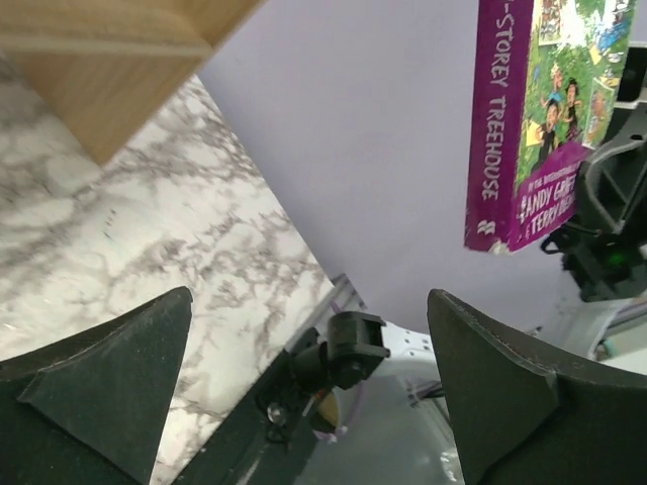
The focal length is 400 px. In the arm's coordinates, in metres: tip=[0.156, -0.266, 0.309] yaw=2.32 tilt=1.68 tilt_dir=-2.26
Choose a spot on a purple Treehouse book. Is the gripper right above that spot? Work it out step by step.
Purple Treehouse book: at (551, 56)
Going straight down, the gripper lands: left of the picture
Error right in the picture ≈ 0.023 m
Error up in the picture ≈ 0.092 m
Picture right, in the arm's axes = (cos(yaw), sin(yaw)) = (cos(2.32), sin(2.32)) = (-0.681, 0.732)
Picture up, in the arm's axes = (-sin(yaw), cos(yaw)) = (-0.732, -0.681)
Move = error right × picture right + error up × picture up = 0.023 × (-0.681, 0.732) + 0.092 × (-0.732, -0.681) = (-0.083, -0.046) m
New position = tip + move = (0.156, -0.266) + (-0.083, -0.046) = (0.073, -0.312) m
Distance to move = √((-0.083)² + (-0.046)²) = 0.095 m
Lined up (within 0.02 m)? 0.095 ≥ 0.02, so no
